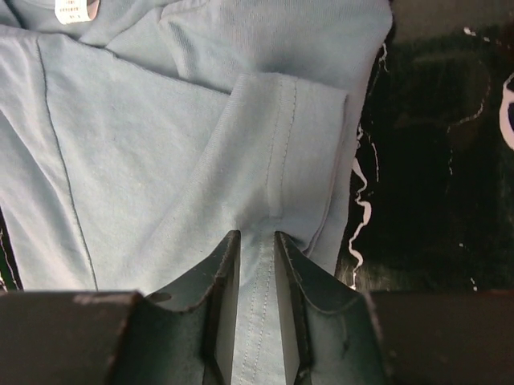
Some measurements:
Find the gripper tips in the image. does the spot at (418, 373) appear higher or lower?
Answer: lower
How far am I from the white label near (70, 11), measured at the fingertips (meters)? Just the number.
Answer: 0.17
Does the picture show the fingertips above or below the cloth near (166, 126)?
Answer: below
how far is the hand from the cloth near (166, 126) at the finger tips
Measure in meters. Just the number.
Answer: 0.08
